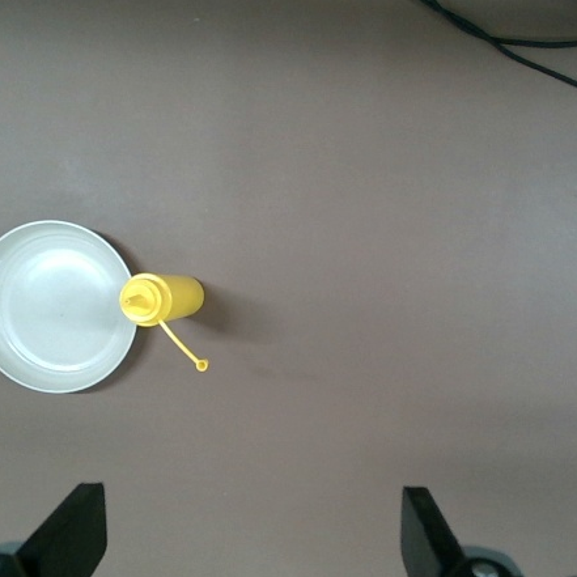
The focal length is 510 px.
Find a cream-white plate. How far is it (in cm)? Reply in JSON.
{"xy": [54, 330], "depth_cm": 59.5}
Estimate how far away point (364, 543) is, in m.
0.602
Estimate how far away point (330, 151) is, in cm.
56.7
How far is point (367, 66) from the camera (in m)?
0.558
